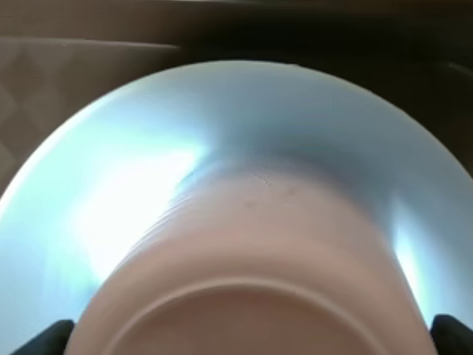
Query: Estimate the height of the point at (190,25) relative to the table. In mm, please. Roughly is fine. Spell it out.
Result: Zero millimetres.
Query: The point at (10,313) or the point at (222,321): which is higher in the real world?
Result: The point at (222,321).
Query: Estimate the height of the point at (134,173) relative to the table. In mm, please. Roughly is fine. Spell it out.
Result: Forty-one millimetres.
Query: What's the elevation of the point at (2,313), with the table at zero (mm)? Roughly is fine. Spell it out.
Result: Forty-eight millimetres.
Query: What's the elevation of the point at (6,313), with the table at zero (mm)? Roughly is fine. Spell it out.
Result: Forty-eight millimetres.
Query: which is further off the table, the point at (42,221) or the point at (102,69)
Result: The point at (42,221).
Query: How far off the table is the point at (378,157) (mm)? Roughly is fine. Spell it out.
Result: Forty-five millimetres.
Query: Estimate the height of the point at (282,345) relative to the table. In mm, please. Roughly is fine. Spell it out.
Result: Ninety millimetres.
